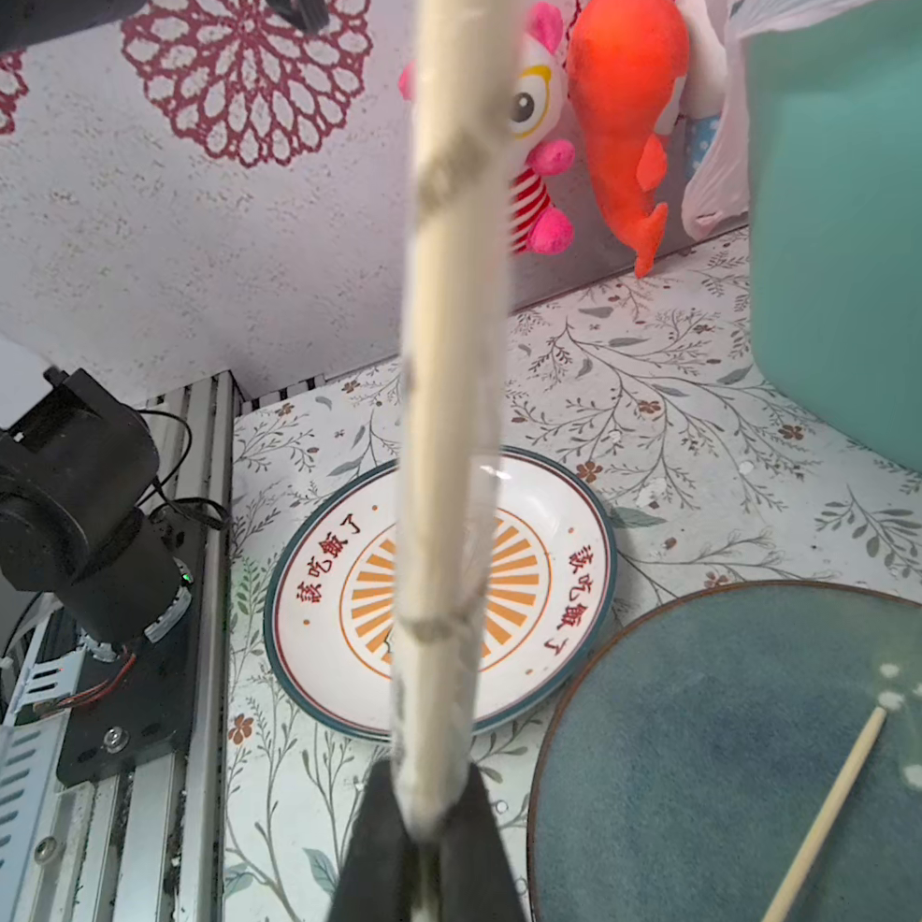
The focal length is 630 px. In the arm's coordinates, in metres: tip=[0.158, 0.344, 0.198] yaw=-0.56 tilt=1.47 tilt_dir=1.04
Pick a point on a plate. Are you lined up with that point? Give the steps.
Plate: pixel (330, 605)
Going straight down, the gripper lands: below the picture
Offset right in the picture ≈ -0.102 m
Offset up in the picture ≈ 0.212 m
Picture right, in the arm's axes = (cos(yaw), sin(yaw)) = (cos(-0.56), sin(-0.56)) = (0.847, -0.531)
Picture up, in the arm's axes = (-sin(yaw), cos(yaw)) = (0.531, 0.847)
Move = offset right · picture right + offset up · picture up = -0.102 · (0.847, -0.531) + 0.212 · (0.531, 0.847) = (0.026, 0.234) m
New position = tip + move = (0.158, 0.344) + (0.026, 0.234) = (0.184, 0.578) m
Length of the move = √(0.026² + 0.234²) = 0.235 m
Lined up (within 0.02 m)? 0.235 ≥ 0.02, so no
